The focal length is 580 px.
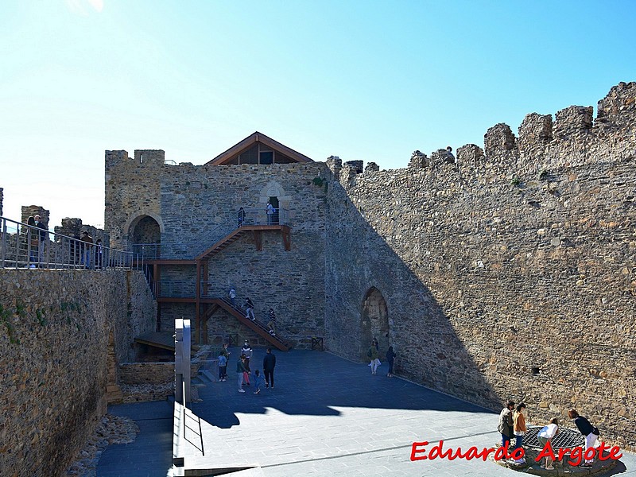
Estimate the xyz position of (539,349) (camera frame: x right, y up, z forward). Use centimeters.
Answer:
(441, -221, 1158)

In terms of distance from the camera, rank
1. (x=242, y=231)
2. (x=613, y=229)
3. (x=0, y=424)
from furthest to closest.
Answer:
(x=242, y=231) → (x=613, y=229) → (x=0, y=424)

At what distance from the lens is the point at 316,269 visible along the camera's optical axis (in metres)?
21.2

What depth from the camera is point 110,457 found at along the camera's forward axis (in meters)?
11.6

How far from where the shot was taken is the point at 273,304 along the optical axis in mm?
21469

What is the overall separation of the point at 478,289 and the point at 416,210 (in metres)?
3.01

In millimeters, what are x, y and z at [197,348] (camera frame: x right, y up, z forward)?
(-4167, -3810, 20094)

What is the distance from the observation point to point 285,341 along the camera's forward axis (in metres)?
20.9

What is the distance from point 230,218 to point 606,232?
47.3 feet

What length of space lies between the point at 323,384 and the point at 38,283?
26.3 feet

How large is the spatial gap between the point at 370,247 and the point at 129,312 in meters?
8.01

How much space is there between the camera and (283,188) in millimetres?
21609

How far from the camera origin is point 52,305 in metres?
10.1

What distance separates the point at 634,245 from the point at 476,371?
4531 mm

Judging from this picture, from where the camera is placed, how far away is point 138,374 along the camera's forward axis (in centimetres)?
1673

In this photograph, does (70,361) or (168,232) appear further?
(168,232)

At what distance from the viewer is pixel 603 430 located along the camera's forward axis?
10.2m

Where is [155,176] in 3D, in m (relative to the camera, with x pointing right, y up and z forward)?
(-6.33, 2.43, 22.62)

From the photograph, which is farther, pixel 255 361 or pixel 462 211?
pixel 255 361

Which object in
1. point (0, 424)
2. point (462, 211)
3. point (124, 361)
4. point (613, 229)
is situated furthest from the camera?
point (124, 361)

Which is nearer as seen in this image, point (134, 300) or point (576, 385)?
point (576, 385)

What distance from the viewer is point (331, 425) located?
36.9 ft

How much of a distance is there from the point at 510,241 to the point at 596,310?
2.39 meters
